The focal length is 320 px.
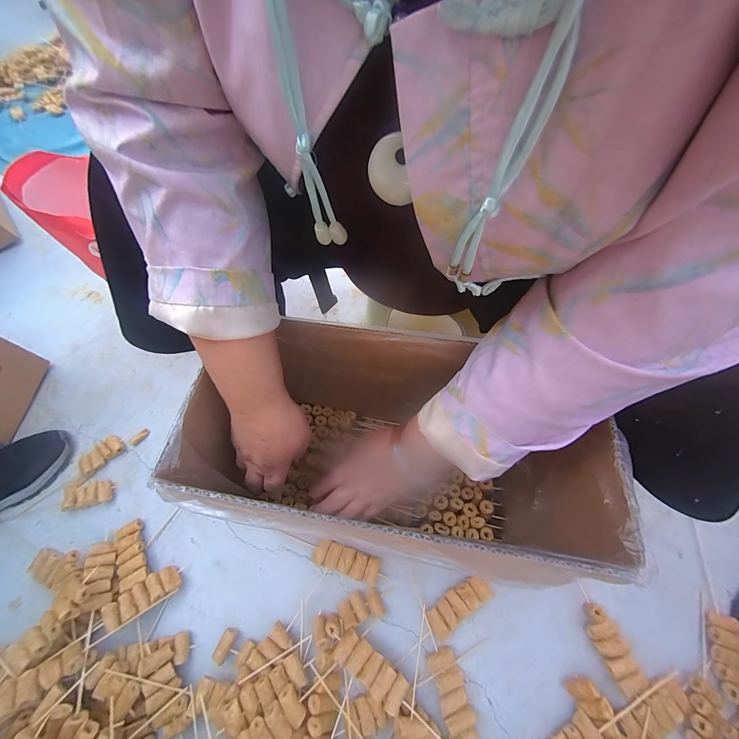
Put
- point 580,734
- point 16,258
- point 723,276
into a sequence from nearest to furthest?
point 723,276, point 580,734, point 16,258

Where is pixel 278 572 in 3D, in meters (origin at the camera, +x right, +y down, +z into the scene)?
(-0.145, 0.324, 0.507)

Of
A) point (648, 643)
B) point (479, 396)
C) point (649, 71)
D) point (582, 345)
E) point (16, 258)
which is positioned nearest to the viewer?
point (649, 71)

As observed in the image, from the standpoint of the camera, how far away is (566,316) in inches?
7.88

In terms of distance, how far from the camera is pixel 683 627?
1.539 ft

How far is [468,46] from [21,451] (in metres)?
0.858

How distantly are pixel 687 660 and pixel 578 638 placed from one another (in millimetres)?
143

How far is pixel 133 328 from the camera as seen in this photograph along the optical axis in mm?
414

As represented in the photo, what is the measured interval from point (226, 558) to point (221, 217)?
53.0 centimetres

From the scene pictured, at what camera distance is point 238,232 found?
9.28 inches

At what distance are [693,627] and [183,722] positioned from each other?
2.366 ft

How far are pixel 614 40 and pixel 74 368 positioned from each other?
3.186ft

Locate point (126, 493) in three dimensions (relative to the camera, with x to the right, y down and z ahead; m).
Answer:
(-0.445, 0.227, 0.582)

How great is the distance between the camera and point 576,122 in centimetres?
12.5

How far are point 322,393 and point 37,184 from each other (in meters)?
0.585

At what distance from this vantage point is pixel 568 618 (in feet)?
1.543

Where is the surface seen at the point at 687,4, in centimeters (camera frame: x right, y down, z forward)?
(9.5, -10.8, 9.4)

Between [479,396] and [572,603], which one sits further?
[572,603]

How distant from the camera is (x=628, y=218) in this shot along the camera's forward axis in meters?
0.146

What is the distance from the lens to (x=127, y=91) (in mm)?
174

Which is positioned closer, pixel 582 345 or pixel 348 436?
pixel 582 345

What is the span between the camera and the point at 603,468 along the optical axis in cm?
26.7

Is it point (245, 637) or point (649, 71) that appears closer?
point (649, 71)
